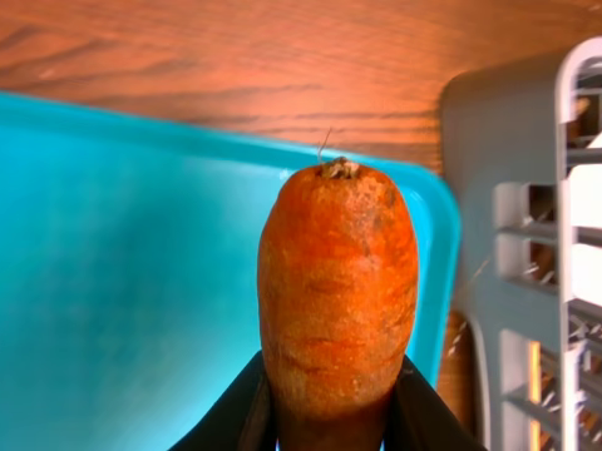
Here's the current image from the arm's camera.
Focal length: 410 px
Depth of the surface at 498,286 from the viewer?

10.1 in

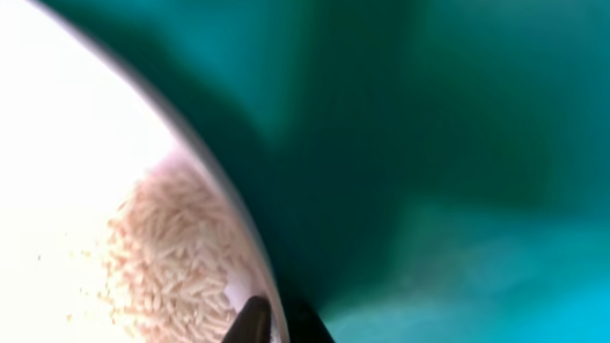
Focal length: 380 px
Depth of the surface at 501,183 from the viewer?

3.0 in

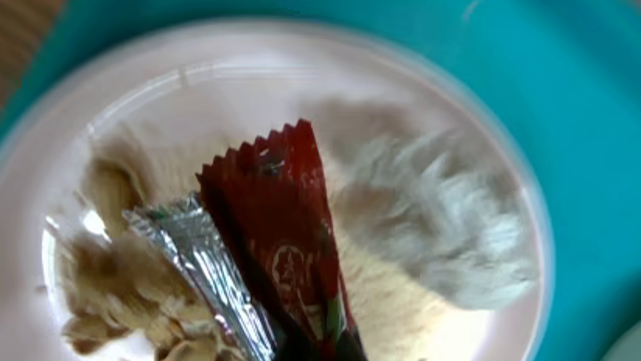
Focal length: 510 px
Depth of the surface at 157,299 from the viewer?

6.3 in

